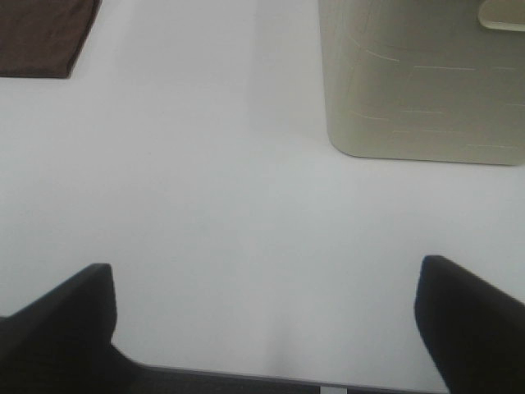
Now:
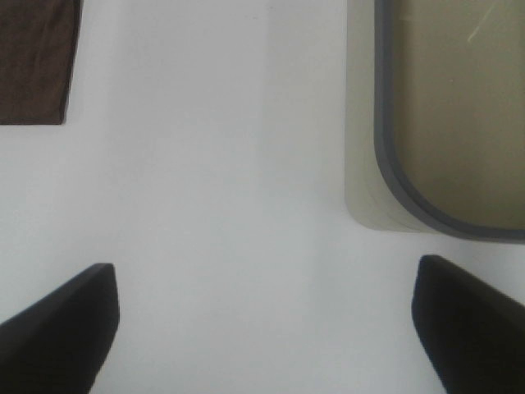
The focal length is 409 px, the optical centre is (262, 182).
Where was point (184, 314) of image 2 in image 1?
[169, 228]
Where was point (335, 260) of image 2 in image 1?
[322, 183]
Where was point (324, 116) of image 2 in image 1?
[304, 79]
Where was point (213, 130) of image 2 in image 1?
[206, 86]
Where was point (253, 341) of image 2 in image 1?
[241, 252]
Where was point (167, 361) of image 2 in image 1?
[146, 272]
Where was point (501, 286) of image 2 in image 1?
[480, 203]
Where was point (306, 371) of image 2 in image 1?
[297, 280]
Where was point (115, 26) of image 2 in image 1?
[126, 19]
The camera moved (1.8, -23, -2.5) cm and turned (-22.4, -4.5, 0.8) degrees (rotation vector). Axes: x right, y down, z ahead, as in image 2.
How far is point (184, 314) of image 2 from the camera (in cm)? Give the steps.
Match in image 1: (169, 228)
Lens distortion: small
With the camera's turn undone = (169, 228) rotated by (22.4, 4.5, -0.8) degrees = (200, 66)
Shift in y = 66 - 314 = -248 px
Pixels from centre = 66 - 182 = -116 px
Depth = (focal length * move down - pixels from centre * move ahead) / shift = (409 * (-23) - (-116) * (-2.5)) / (-248) = (-9407 - 290) / (-248) = -9697 / (-248) = 39.1 cm
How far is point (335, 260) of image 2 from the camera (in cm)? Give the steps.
Match in image 1: (322, 183)
Lens distortion: small
With the camera's turn undone = (322, 183) rotated by (22.4, 4.5, -0.8) degrees = (361, 12)
Shift in y = 12 - 260 = -248 px
Pixels from centre = 12 - 182 = -170 px
Depth = (focal length * move down - pixels from centre * move ahead) / shift = (409 * (-23) - (-170) * (-2.5)) / (-248) = (-9407 - 425) / (-248) = -9832 / (-248) = 39.6 cm
